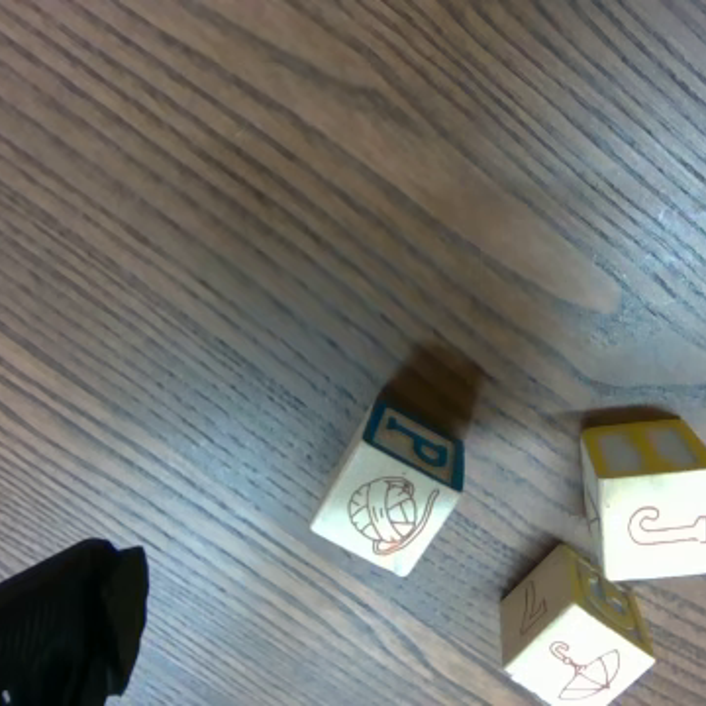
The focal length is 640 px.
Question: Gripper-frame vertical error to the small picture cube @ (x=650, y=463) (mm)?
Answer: 23mm down.

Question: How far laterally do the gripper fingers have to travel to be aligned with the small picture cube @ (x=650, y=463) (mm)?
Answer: 55mm to the right.

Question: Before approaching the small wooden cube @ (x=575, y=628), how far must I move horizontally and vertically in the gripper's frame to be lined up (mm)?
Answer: 39mm to the right, then 70mm down.

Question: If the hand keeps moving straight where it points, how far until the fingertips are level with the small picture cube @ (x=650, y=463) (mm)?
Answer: 62mm.

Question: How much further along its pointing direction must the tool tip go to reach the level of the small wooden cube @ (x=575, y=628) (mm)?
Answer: 51mm.

